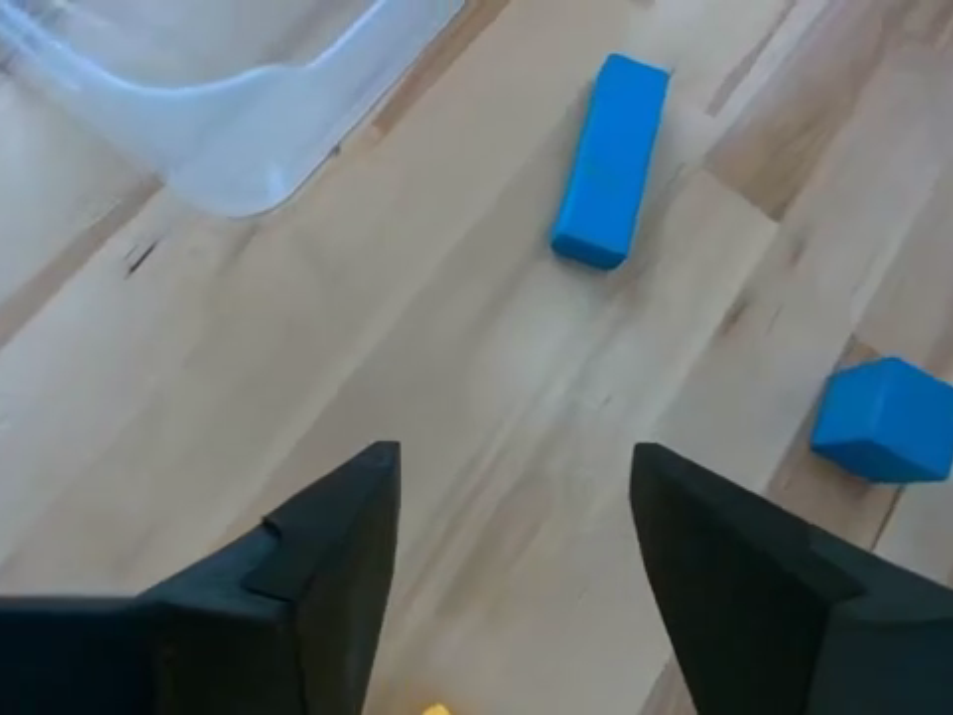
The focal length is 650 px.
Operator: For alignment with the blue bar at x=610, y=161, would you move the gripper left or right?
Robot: right
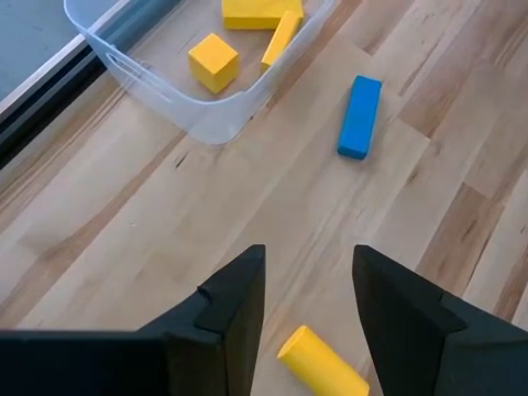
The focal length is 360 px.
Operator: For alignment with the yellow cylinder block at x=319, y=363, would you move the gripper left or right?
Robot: right
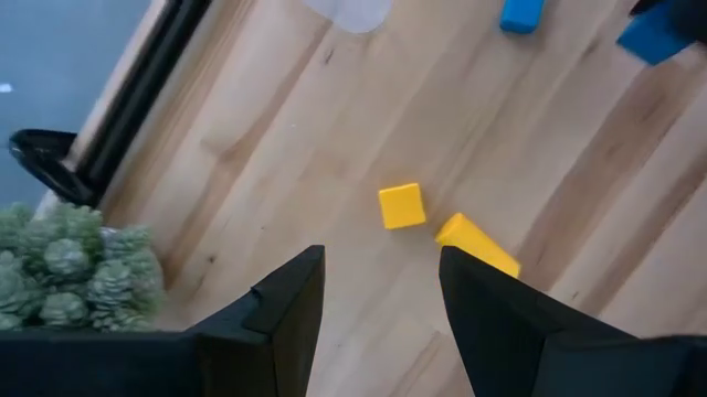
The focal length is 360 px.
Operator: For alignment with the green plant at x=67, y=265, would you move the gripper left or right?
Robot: left
